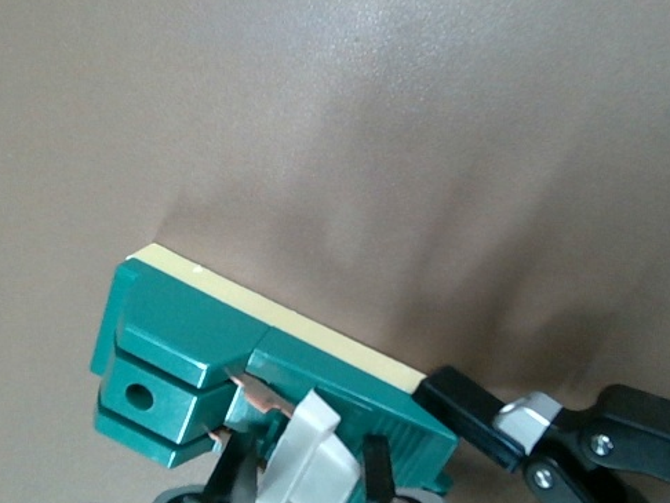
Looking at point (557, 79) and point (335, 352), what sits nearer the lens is point (557, 79).
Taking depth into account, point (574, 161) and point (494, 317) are 2.1 inches apart.
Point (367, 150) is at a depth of 6.5 inches.
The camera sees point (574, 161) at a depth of 6.0 inches.
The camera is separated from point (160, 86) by 6.8 inches.
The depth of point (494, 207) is 6.3 inches.
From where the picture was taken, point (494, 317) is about 6.7 inches away.
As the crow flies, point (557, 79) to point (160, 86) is 4.7 inches.
